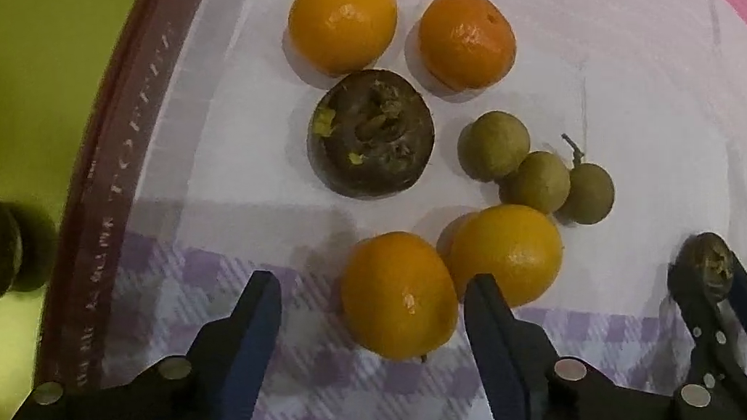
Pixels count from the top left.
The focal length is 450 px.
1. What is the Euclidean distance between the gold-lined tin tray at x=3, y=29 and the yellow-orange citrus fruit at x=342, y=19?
about 0.145 meters
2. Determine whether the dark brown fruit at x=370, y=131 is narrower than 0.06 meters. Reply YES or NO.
YES
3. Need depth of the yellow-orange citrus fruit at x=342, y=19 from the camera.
about 0.137 meters
